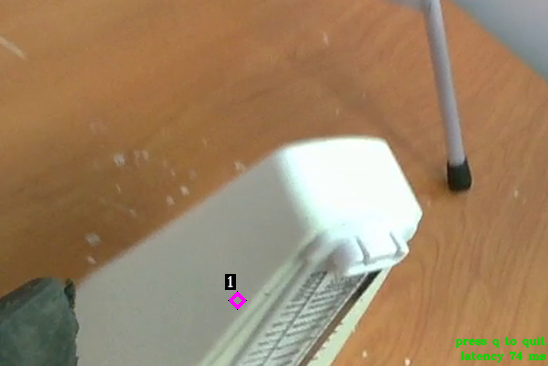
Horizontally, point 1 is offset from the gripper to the left.
